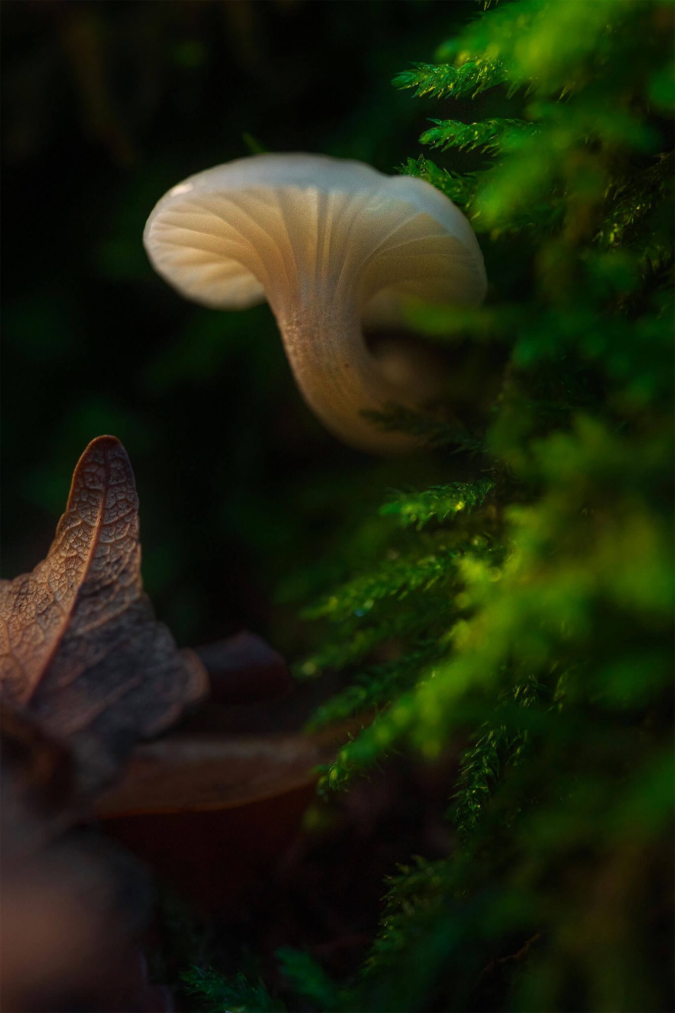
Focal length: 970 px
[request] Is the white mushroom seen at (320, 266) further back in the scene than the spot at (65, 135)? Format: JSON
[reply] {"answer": false}
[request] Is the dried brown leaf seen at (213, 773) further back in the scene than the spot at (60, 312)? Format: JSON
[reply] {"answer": false}
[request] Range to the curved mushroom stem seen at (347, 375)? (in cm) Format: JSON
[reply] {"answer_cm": 6.7}
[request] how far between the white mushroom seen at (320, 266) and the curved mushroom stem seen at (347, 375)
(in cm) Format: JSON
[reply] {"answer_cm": 0.8}
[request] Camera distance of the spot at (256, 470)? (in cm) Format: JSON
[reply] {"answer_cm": 8.6}
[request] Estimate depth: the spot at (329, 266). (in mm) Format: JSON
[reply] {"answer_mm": 64}
